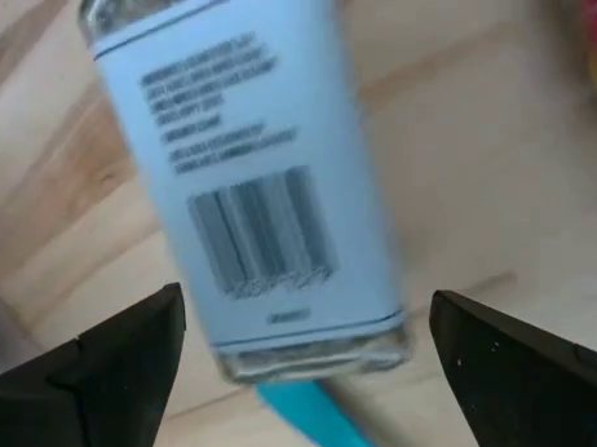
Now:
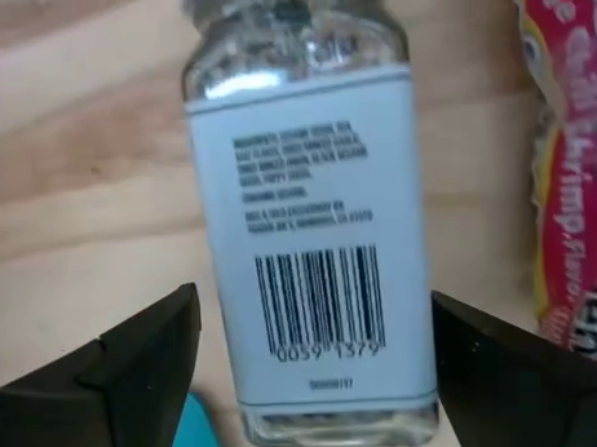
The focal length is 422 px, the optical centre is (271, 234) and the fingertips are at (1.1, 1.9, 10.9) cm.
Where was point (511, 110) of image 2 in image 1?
out of view
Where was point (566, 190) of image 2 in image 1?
out of view
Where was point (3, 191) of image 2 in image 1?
[47, 228]
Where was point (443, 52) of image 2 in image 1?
out of view
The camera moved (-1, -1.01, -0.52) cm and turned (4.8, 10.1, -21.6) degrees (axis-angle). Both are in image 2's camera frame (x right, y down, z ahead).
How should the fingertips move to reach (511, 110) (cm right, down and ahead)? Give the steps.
Same point in image 1: out of view, so can't triangulate
Depth: about 10.6 cm
Right of the camera = (x - centre x) * depth / focal length = (511 - 271) * 10.6 / 422 = 6.0 cm
Down from the camera = (y - centre y) * depth / focal length = (110 - 234) * 10.6 / 422 = -3.1 cm
From the fingertips = (right, down, depth) - fingertips = (6.0, -3.1, 10.6) - (1.1, 1.9, 10.9) = (4.9, -5.0, -0.3) cm
Is that point where the fingertips would close? no
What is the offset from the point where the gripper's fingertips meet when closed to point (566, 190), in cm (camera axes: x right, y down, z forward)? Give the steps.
Same point in image 1: out of view, so can't triangulate
Depth: about 9.3 cm
Right of the camera = (x - centre x) * depth / focal length = (566 - 271) * 9.3 / 422 = 6.5 cm
Down from the camera = (y - centre y) * depth / focal length = (190 - 234) * 9.3 / 422 = -1.0 cm
From the fingertips = (right, down, depth) - fingertips = (6.5, -1.0, 9.3) - (1.1, 1.9, 10.9) = (5.4, -2.9, -1.6) cm
Is that point where the fingertips would close? no
